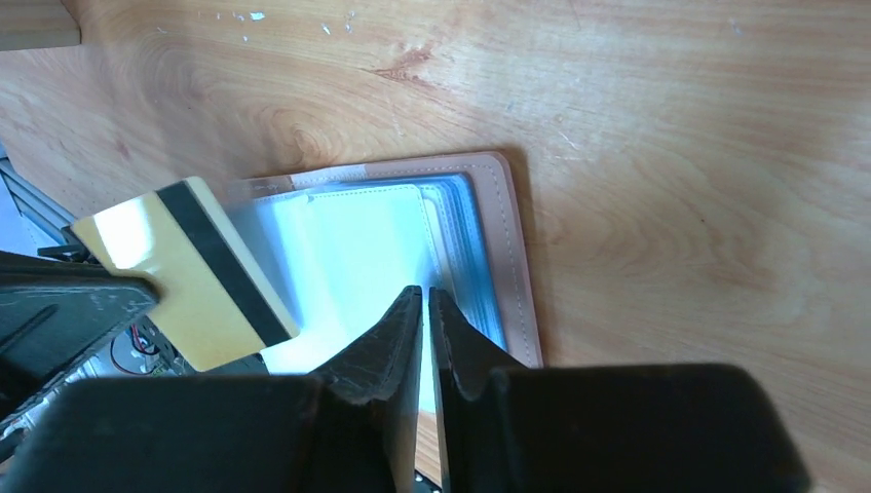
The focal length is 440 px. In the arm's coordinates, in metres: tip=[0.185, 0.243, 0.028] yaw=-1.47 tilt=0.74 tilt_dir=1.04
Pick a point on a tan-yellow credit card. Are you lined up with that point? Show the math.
Tan-yellow credit card: at (161, 238)
Spot straight below the gripper: (424, 289)
Error right in the image ≈ -0.098 m
Error up in the image ≈ 0.009 m
Image right, in the arm's axes = (cos(yaw), sin(yaw)) = (cos(-1.47), sin(-1.47)) = (0.101, -0.995)
Image up, in the arm's axes = (-sin(yaw), cos(yaw)) = (0.995, 0.101)
Move = error right × image right + error up × image up = -0.098 × (0.101, -0.995) + 0.009 × (0.995, 0.101) = (-0.001, 0.098) m
New position = tip + move = (0.185, 0.243) + (-0.001, 0.098) = (0.184, 0.341) m
Length of the move = √((-0.001)² + 0.098²) = 0.098 m
Lined up (within 0.02 m)? 0.098 ≥ 0.02, so no
